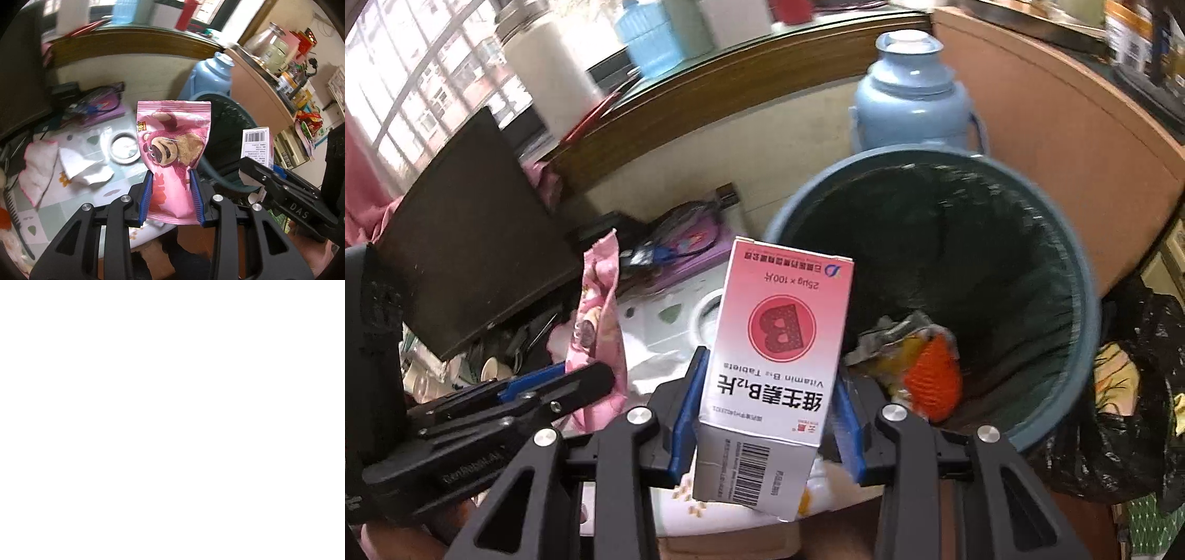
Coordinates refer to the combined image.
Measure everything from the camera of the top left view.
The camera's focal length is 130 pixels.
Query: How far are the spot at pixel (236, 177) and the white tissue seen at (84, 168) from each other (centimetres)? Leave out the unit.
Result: 41.4
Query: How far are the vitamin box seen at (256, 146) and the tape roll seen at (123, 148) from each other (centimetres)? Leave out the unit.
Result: 32.5
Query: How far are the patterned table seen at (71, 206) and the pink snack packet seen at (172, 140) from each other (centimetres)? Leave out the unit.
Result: 31.9
